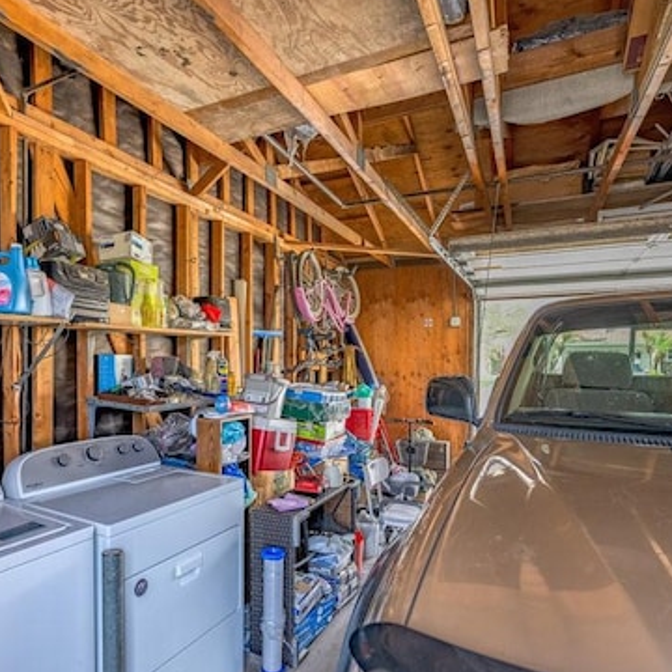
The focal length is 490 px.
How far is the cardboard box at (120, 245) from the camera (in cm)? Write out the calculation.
Edges: (95, 246), (152, 247)
Actual span ≈ 29.6 cm
Apparent span = √((152 − 95)² + (247 − 246)²) = 57 px
Distance = focal length × actual span ÷ apparent span = 490 × 29.6 ÷ 57 = 254.5 cm
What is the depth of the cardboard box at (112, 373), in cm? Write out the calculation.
Edges: (113, 353), (113, 392)
Actual span ≈ 21.5 cm
Apparent span = 392 − 353 = 39 px
Distance = focal length × actual span ÷ apparent span = 490 × 21.5 ÷ 39 = 270.1 cm
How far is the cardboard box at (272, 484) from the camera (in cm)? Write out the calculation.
Edges: (250, 482), (294, 482)
Actual span ≈ 26.1 cm
Apparent span = 294 − 250 = 44 px
Distance = focal length × actual span ÷ apparent span = 490 × 26.1 ÷ 44 = 290.7 cm
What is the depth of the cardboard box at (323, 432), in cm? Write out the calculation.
Edges: (296, 433), (345, 432)
Actual span ≈ 29.4 cm
Apparent span = √((345 − 296)² + (433 − 432)²) = 49 px
Distance = focal length × actual span ÷ apparent span = 490 × 29.4 ÷ 49 = 294.0 cm
